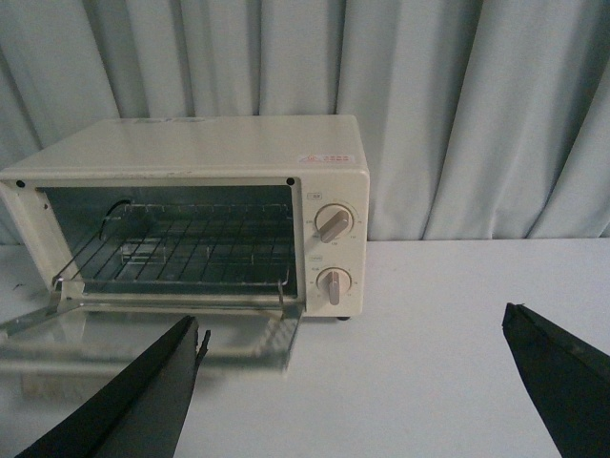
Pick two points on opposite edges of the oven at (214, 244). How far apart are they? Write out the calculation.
Physical size: about 33.7 cm
Edge pixels: (28, 248), (365, 241)
Apparent size = sqrt((365 - 28)^2 + (248 - 241)^2) = 337 px
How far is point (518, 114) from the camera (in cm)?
46.5
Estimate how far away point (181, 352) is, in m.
0.09
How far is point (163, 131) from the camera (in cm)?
44.9
